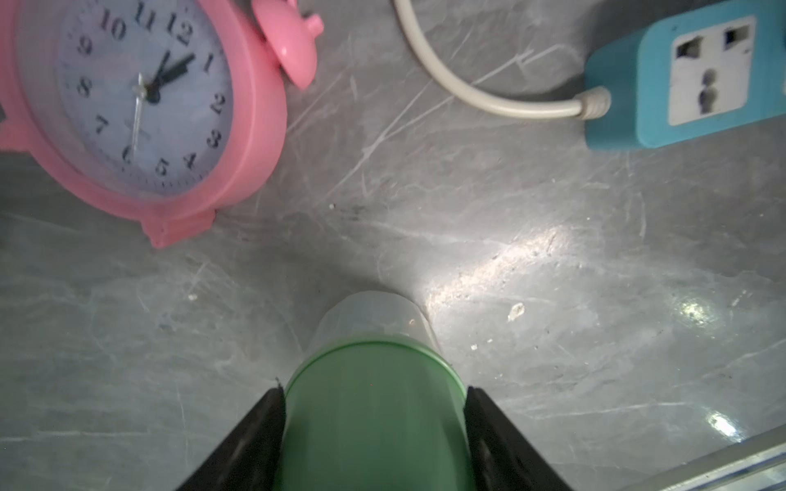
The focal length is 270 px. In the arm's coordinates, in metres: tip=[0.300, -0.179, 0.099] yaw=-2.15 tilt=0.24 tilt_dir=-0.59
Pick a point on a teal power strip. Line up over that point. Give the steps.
Teal power strip: pixel (694, 75)
Where the gripper would land: (380, 302)
Gap right in the picture ≈ 0.143 m
Gap up in the picture ≈ 0.112 m
Picture right, in the arm's axes = (cos(yaw), sin(yaw)) = (cos(-2.15), sin(-2.15)) = (-0.547, -0.837)
Picture up, in the arm's axes = (-sin(yaw), cos(yaw)) = (0.837, -0.547)
Move = gap right · picture right + gap up · picture up = 0.143 · (-0.547, -0.837) + 0.112 · (0.837, -0.547) = (0.016, -0.181) m
Goal = tip + move = (0.300, -0.179) + (0.016, -0.181) = (0.316, -0.360) m
Distance to move = √(0.016² + (-0.181)²) = 0.182 m
Lined up before the move (within 0.02 m)? 0.182 ≥ 0.02, so no
